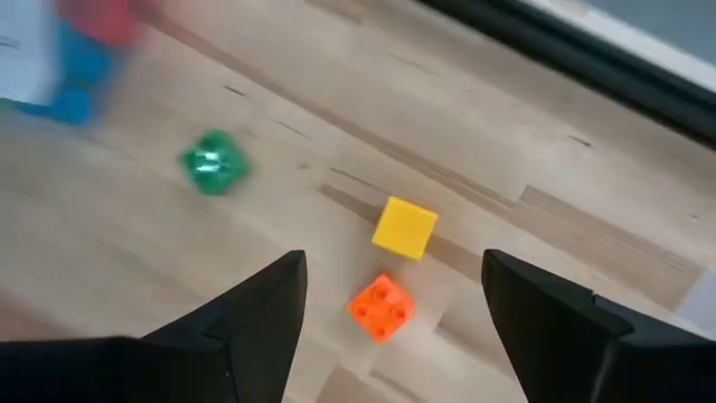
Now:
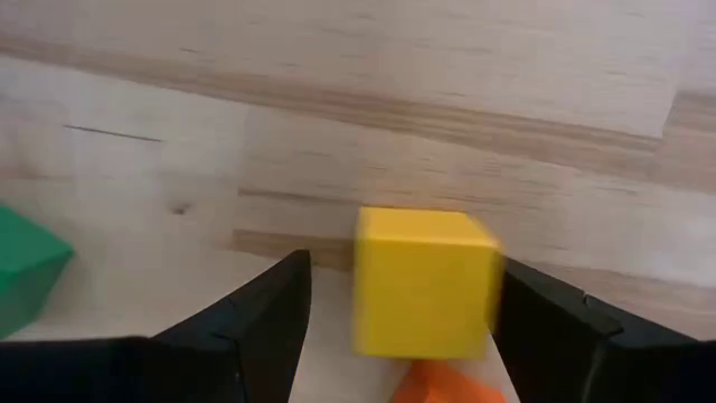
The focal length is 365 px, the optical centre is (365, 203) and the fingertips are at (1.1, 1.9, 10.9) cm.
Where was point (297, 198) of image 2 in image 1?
[354, 178]
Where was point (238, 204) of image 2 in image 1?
[328, 173]
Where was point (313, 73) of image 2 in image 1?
[378, 129]
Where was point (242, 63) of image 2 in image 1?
[350, 116]
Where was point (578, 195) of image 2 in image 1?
[475, 217]
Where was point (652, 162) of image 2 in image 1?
[511, 213]
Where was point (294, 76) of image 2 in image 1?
[370, 128]
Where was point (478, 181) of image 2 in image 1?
[436, 198]
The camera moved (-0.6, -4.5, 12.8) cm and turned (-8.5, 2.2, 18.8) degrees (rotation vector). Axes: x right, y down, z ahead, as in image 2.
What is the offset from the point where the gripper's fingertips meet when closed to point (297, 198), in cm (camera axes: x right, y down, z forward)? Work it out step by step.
Match in image 1: (354, 178)
Lens distortion: small
Corrected for the turn = (354, 178) rotated by (8.5, -2.2, -18.8) degrees = (323, 131)
Parallax in y = 131 − 198 = -67 px
Pixels from centre = 131 − 203 = -72 px
Depth = (focal length × move down − pixels from centre × move ahead) / parallax = (365 × (-4.5) − (-72) × 12.8) / (-67) = (-1642.5 − (-921.6)) / (-67) = -720.9 / (-67) = 10.8 cm
Right of the camera = (x − centre x) × depth / focal length = (297 − 365) × 10.8 / 365 = -2.0 cm
Down from the camera = (y − centre y) × depth / focal length = (198 − 203) × 10.8 / 365 = -0.1 cm
From the fingertips = (right, down, depth) − fingertips = (-2.0, -0.1, 10.8) − (1.1, 1.9, 10.9) = (-3.1, -2.0, -0.1) cm
Between the fingers? no
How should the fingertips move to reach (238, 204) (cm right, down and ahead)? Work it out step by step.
Match in image 1: (328, 173)
Lens distortion: small
Corrected for the turn = (328, 173) rotated by (8.5, -2.2, -18.8) degrees = (296, 134)
Parallax in y = 134 − 204 = -70 px
Pixels from centre = 134 − 203 = -69 px
Depth = (focal length × move down − pixels from centre × move ahead) / parallax = (365 × (-4.5) − (-69) × 12.8) / (-70) = (-1642.5 − (-883.2)) / (-70) = -759.3 / (-70) = 10.8 cm
Right of the camera = (x − centre x) × depth / focal length = (238 − 365) × 10.8 / 365 = -3.8 cm
Down from the camera = (y − centre y) × depth / focal length = (204 − 203) × 10.8 / 365 = 0.0 cm
From the fingertips = (right, down, depth) − fingertips = (-3.8, 0.0, 10.8) − (1.1, 1.9, 10.9) = (-4.9, -1.9, -0.1) cm
Between the fingers? maybe
